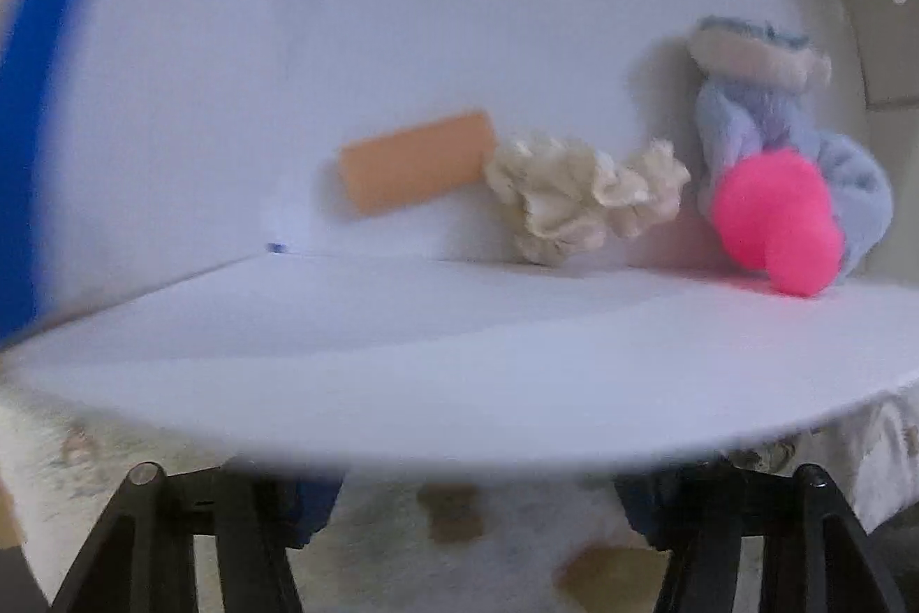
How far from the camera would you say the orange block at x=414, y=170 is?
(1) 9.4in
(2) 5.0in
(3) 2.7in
2
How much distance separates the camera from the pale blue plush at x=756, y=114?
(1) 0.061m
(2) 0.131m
2
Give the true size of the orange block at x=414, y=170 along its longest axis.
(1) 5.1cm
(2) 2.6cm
1
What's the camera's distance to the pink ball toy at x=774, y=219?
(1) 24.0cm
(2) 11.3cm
2
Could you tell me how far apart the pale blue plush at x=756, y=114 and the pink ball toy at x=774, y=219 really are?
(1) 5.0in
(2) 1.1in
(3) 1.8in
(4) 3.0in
3
